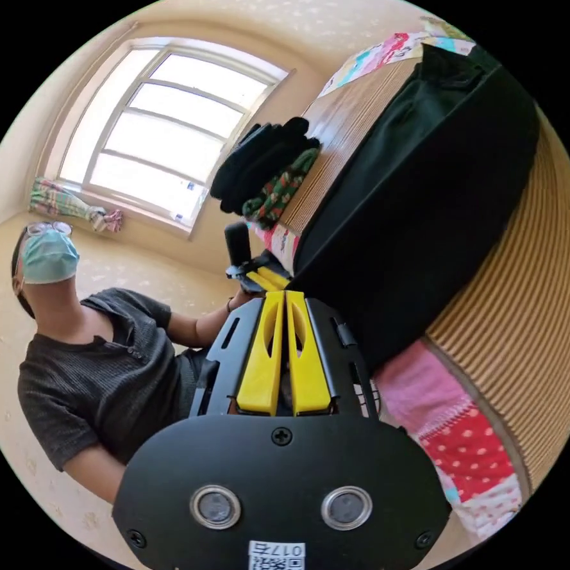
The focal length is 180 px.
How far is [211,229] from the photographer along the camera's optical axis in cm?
186.5

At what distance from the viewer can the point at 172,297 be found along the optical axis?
1375mm

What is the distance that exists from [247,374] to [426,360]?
0.647 feet

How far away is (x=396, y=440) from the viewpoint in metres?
0.04

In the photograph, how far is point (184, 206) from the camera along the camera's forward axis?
70.18 inches

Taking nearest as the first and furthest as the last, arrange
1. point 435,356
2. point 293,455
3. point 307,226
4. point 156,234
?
point 293,455 < point 435,356 < point 307,226 < point 156,234

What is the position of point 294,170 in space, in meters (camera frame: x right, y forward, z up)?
(0.037, 0.582, 0.413)

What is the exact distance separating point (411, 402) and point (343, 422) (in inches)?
7.45

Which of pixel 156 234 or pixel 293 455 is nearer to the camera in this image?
pixel 293 455

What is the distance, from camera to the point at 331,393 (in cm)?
6.0

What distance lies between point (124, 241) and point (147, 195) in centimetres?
59.3

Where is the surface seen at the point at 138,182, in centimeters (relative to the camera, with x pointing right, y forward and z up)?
(-169.1, 148.0, 124.0)

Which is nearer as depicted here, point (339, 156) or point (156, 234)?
point (339, 156)

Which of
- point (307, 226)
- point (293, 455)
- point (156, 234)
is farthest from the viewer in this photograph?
point (156, 234)

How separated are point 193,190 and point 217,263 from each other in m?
0.90

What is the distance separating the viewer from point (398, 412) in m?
0.16

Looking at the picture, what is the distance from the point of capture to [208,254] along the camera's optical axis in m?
1.99

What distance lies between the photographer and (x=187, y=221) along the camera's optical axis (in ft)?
6.01

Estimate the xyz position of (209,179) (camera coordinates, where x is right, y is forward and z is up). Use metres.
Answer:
(-0.793, 1.644, 1.142)

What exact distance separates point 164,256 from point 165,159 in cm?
114.4

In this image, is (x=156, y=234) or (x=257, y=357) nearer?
(x=257, y=357)

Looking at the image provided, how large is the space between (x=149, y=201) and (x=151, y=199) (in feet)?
0.14

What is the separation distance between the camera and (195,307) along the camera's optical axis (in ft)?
4.77
